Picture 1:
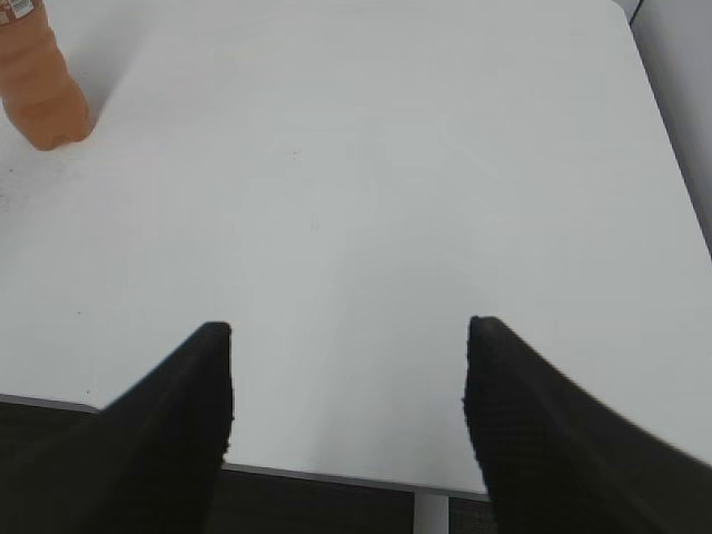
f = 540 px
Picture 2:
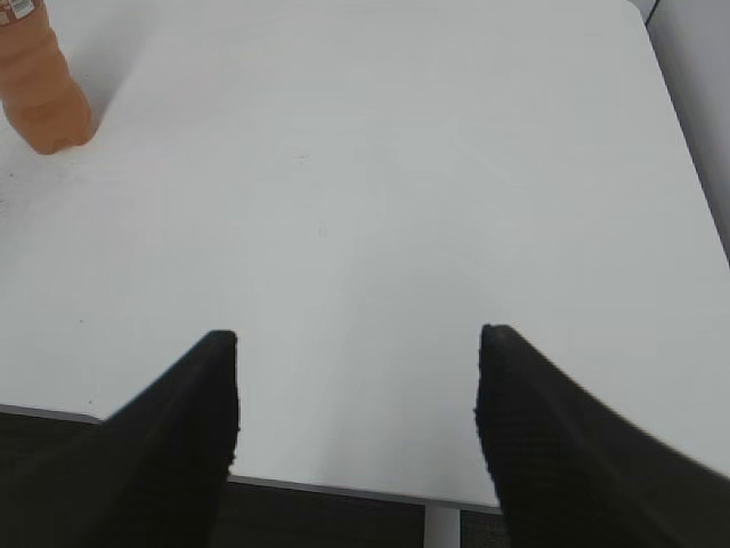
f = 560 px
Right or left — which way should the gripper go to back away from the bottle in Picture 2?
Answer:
Right.
